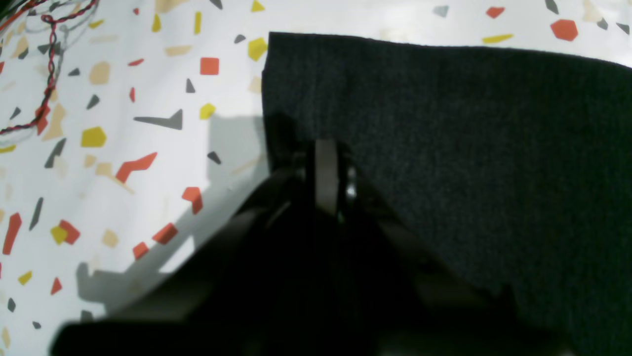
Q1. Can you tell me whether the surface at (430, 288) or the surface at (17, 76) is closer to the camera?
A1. The surface at (430, 288).

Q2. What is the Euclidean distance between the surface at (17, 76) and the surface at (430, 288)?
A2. 0.304m.

